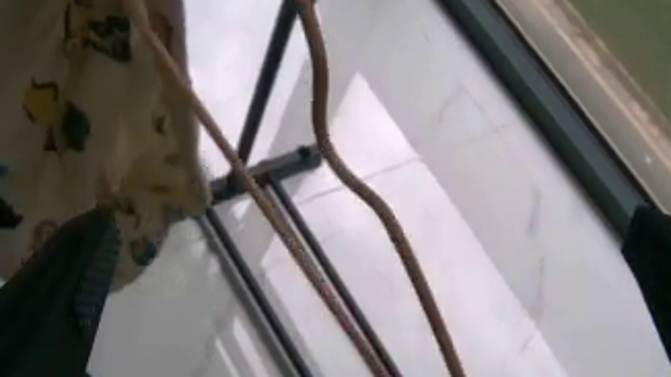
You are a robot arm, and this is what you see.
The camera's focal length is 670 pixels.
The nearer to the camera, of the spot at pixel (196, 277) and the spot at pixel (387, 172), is the spot at pixel (196, 277).
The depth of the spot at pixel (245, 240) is 46.8 in.
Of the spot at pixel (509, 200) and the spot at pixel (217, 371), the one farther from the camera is the spot at pixel (509, 200).
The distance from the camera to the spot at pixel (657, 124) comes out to 54.5 in.
